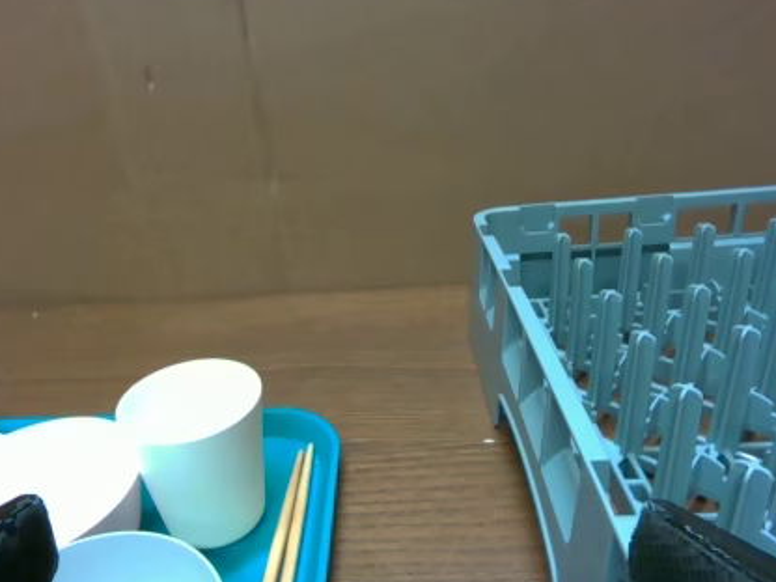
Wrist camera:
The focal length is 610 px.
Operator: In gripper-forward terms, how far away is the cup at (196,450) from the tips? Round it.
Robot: 16 centimetres
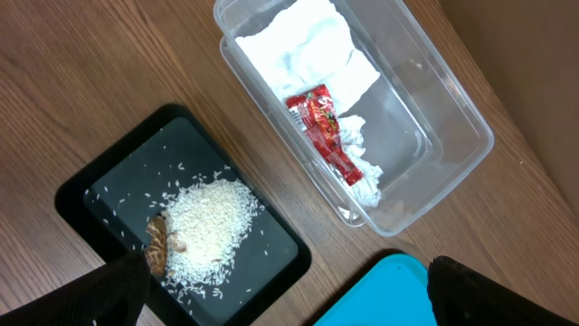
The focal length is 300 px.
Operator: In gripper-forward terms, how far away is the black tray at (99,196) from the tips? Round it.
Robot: 24 centimetres
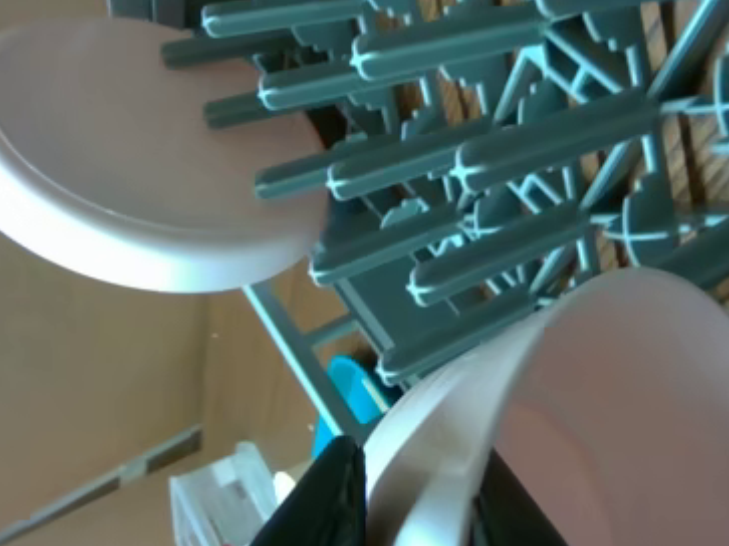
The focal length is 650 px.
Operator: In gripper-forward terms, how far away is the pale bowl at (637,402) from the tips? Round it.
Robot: 4 centimetres
